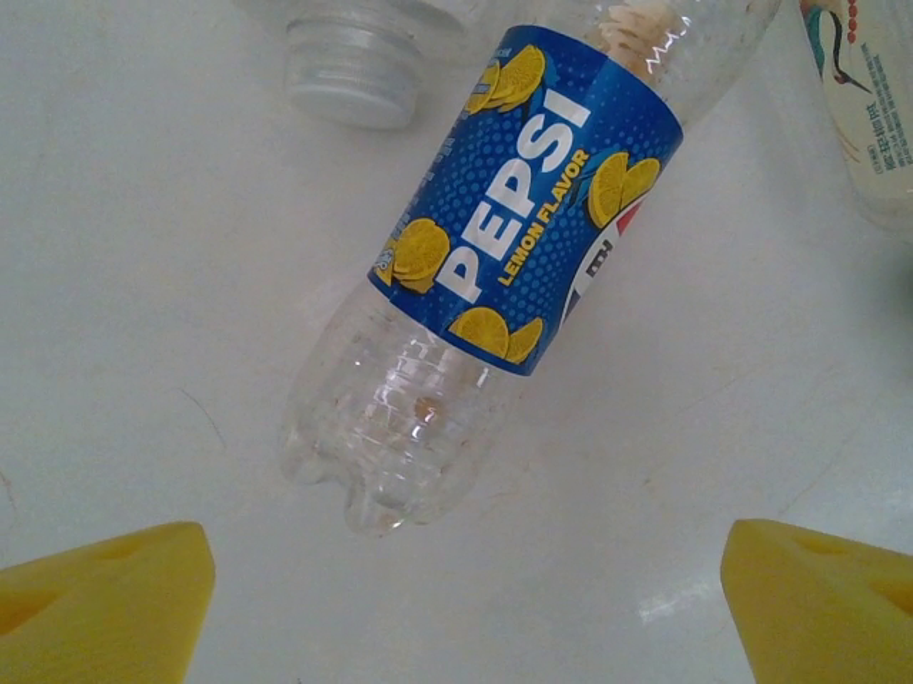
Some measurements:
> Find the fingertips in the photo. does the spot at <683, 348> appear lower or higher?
higher
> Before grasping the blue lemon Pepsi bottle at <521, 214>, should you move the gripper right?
yes
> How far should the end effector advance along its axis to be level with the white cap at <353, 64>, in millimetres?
101 mm
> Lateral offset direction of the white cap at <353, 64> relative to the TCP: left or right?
left
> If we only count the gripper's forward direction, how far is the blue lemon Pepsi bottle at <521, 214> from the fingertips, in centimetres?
6.6 cm
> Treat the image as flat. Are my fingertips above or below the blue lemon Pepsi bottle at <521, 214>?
below
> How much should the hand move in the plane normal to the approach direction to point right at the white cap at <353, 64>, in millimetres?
left: 31 mm; up: 74 mm
